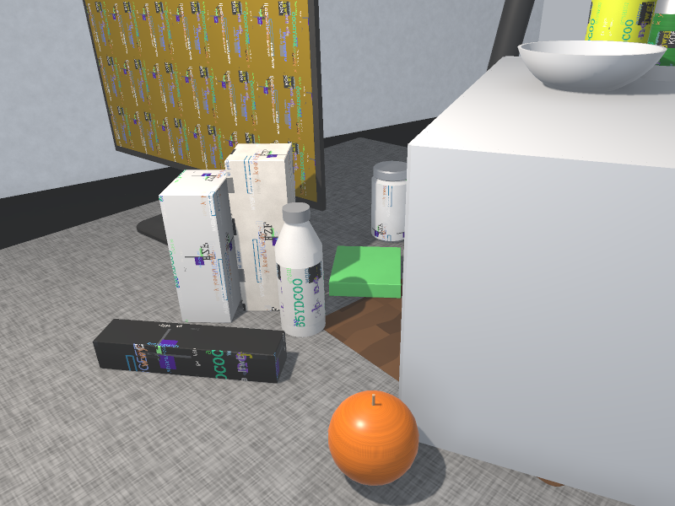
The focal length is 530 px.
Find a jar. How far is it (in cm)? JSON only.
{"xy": [388, 201], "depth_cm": 79.9}
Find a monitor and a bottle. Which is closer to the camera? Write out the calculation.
Monitor: at (212, 83), depth: about 75.4 cm
Bottle: at (299, 273), depth: about 58.0 cm
Compare the depths: 58.0 < 75.4
Closer to the camera: bottle
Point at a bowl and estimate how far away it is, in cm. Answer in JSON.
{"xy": [589, 67], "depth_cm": 47.0}
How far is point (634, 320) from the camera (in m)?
0.349
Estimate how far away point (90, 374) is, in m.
0.570
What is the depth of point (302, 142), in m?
0.685
